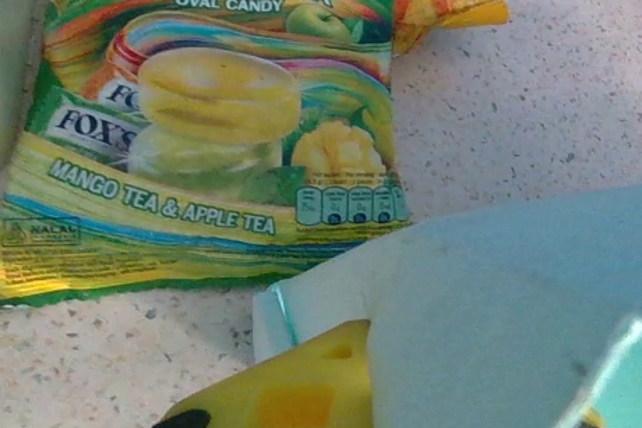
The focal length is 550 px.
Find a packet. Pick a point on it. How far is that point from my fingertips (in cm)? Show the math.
Where the fingertips would meet: at (381, 357), depth ≈ 9.3 cm
Packet: at (204, 144), depth ≈ 17.1 cm
Forward = object depth - fingertip depth = 17.1 - 9.3 = 7.8 cm
Right of the fingertips ≈ -5.5 cm
Down from the fingertips ≈ -3.9 cm
Total distance = √(forward² + right² + down²) = √(7.8² + (-5.5)² + (-3.9)²) = 10.3 cm
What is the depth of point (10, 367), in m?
0.155
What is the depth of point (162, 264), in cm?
17.3
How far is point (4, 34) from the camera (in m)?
0.154
